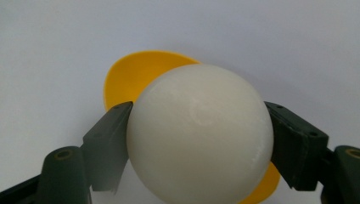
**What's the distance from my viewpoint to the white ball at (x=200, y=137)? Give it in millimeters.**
Estimated at 64 mm.

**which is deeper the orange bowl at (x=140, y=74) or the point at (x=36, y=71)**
That would be the point at (x=36, y=71).

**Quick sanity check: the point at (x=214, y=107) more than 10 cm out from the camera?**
No.

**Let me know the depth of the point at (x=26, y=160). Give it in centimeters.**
The camera is 18.3 cm from the point at (x=26, y=160).

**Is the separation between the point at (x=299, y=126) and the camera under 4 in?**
Yes.

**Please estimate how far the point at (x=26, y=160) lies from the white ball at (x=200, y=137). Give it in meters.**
That's roughly 0.206 m.

